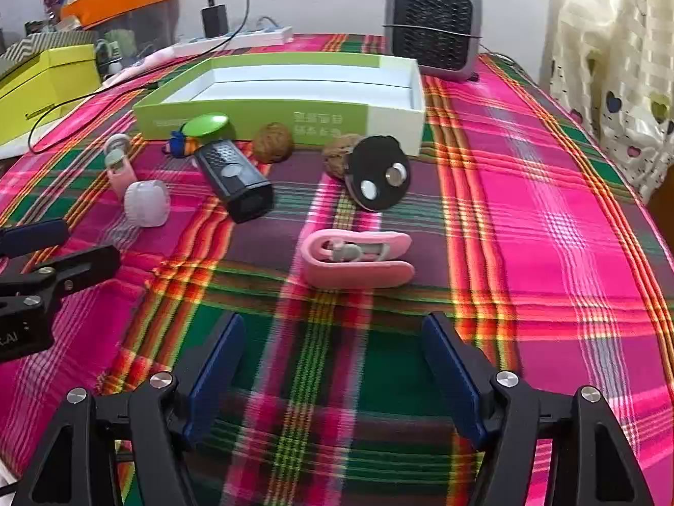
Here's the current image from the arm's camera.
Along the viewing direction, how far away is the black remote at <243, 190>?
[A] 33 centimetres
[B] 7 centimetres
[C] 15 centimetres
C
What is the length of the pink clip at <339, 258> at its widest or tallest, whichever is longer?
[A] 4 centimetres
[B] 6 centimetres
A
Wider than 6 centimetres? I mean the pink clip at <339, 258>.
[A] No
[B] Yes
A
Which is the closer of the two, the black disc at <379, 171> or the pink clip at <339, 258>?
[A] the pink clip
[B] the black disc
A
